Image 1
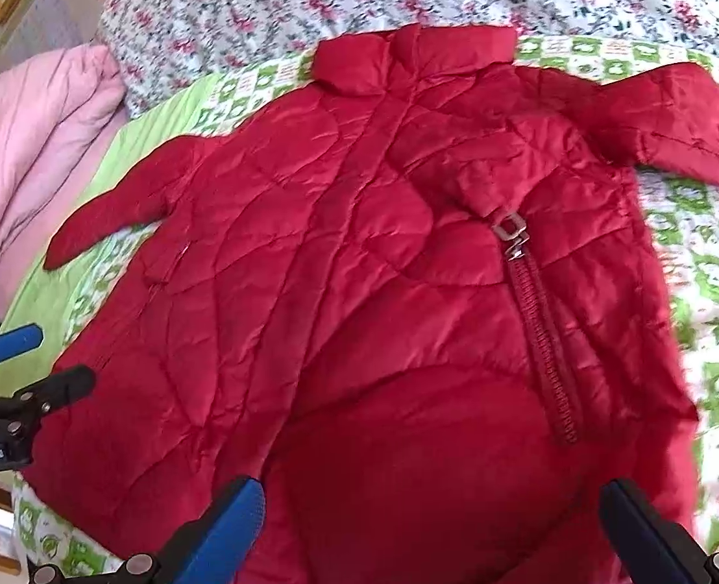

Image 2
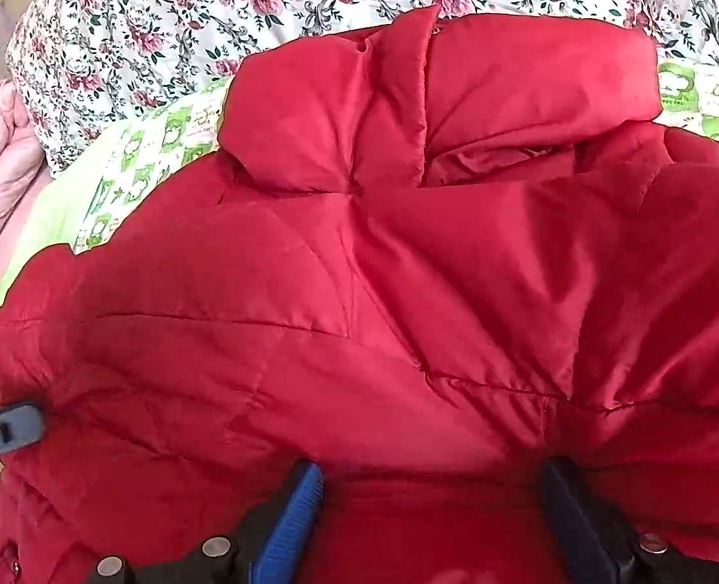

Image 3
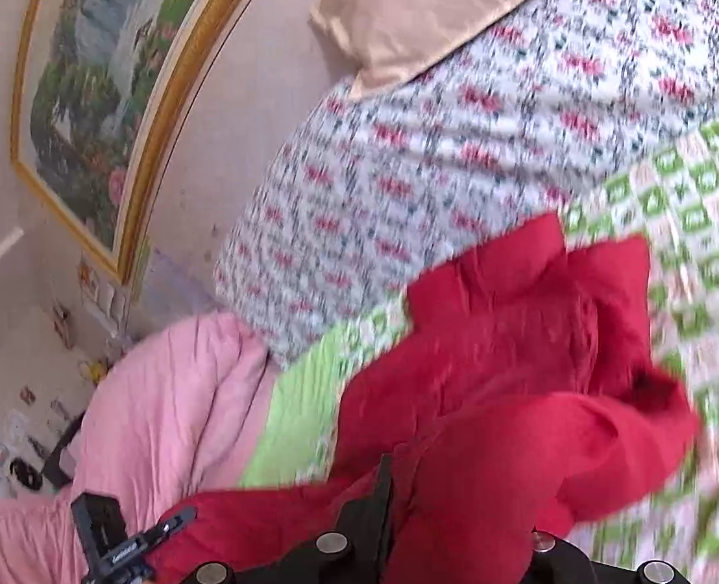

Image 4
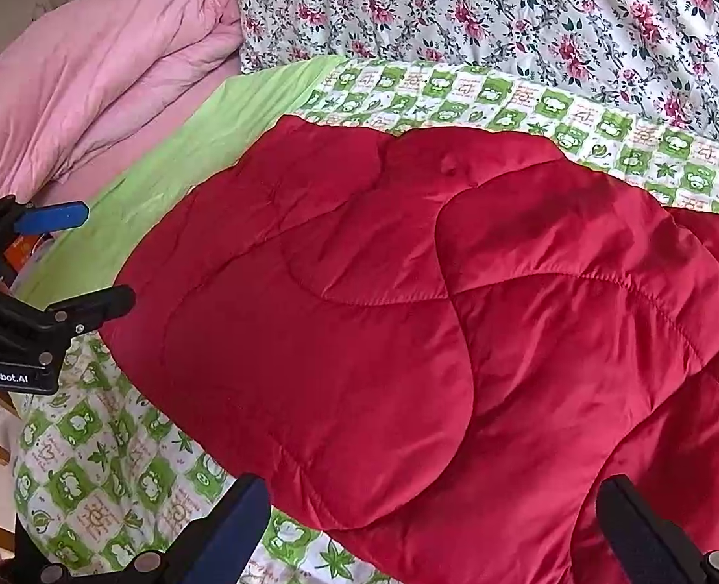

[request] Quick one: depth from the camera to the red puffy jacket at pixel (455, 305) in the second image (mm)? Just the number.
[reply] 106
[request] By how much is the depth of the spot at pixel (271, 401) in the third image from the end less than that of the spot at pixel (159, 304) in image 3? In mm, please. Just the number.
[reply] 1522
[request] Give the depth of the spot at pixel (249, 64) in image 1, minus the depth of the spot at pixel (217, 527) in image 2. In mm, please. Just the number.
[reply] 534
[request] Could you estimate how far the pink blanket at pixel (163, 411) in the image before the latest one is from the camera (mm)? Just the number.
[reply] 847
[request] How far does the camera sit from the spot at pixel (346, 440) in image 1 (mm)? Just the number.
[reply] 184
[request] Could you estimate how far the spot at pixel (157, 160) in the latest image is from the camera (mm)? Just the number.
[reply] 692
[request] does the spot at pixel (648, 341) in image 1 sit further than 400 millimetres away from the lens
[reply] No.
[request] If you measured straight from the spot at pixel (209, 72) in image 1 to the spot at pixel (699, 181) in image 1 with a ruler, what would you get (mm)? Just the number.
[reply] 789
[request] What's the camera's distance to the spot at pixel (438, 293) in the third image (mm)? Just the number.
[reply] 595
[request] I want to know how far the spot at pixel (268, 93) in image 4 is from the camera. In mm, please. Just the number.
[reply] 667
